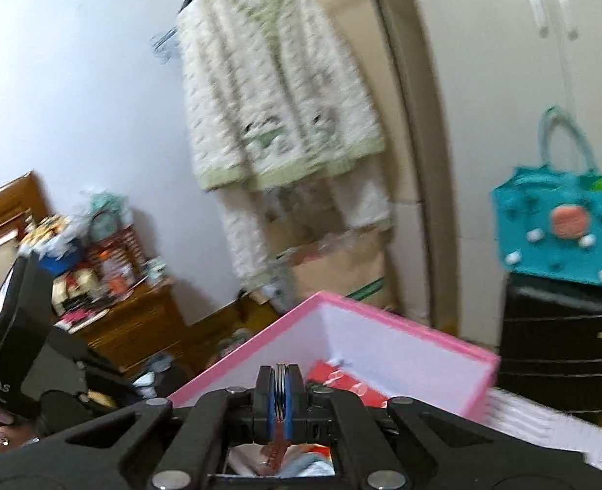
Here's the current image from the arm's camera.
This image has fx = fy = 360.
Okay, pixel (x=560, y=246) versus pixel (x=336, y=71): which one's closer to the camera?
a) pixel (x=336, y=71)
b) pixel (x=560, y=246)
b

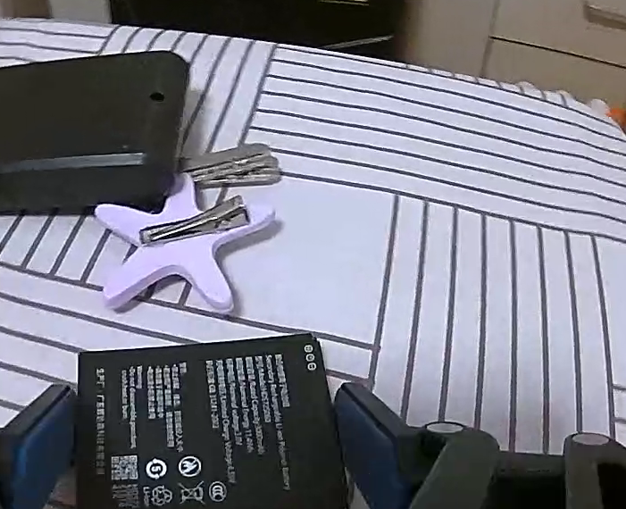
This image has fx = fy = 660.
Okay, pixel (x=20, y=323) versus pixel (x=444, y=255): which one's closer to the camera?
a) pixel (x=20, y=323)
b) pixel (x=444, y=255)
a

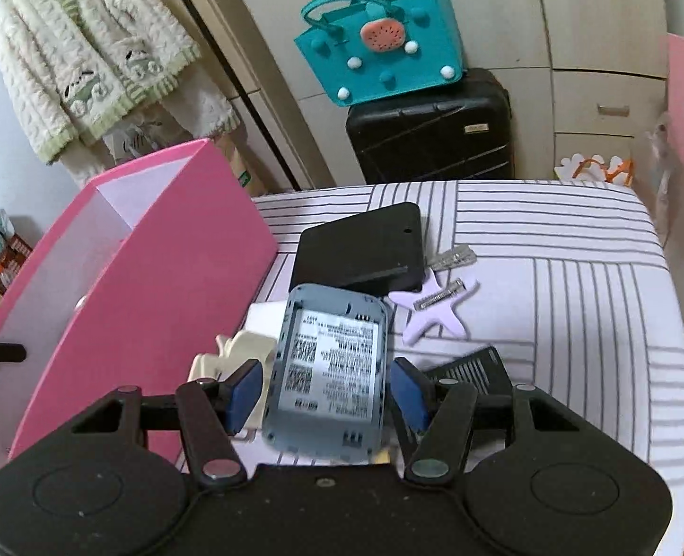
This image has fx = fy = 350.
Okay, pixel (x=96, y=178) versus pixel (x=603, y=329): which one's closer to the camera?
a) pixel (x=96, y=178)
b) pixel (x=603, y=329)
b

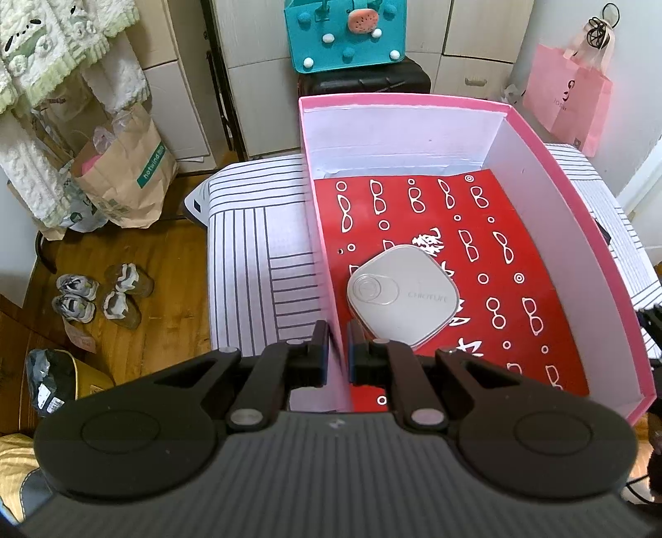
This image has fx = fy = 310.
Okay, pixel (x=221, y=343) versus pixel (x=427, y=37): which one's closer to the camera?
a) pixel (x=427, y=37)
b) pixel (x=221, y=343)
b

